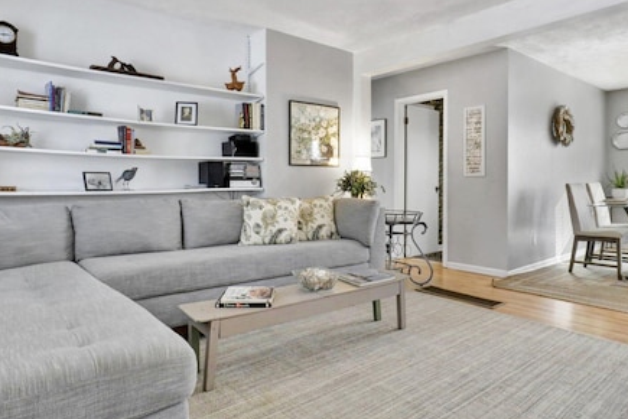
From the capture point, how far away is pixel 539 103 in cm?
466

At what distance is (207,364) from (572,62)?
5137mm

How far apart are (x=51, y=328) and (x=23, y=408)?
45 centimetres

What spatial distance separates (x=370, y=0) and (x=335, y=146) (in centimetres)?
170

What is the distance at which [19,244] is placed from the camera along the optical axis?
2.87 metres

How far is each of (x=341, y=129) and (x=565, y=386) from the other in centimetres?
344

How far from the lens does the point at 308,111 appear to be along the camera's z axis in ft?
14.8

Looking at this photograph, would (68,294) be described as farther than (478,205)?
No

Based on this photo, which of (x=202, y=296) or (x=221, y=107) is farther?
(x=221, y=107)

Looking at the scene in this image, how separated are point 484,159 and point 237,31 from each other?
9.69 feet

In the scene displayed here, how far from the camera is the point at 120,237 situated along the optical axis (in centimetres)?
315

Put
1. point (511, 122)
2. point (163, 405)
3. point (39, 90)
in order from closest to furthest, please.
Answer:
point (163, 405) → point (39, 90) → point (511, 122)

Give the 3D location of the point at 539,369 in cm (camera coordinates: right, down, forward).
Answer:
(123, 86, 223)

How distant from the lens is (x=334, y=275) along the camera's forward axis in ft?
8.88

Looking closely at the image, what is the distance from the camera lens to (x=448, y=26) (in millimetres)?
3924

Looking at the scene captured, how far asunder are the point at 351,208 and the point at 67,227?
84.0 inches

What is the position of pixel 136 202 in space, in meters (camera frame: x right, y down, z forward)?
(-1.30, -0.06, 3.34)

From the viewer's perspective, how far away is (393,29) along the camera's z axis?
162 inches

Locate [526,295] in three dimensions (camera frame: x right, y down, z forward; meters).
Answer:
(1.92, 0.77, 3.67)

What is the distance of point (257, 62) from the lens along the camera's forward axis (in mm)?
4366

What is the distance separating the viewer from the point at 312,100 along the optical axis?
15.0ft

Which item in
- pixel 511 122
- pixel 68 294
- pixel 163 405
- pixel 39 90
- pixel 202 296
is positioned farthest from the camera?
pixel 511 122

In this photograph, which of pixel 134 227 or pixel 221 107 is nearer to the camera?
pixel 134 227
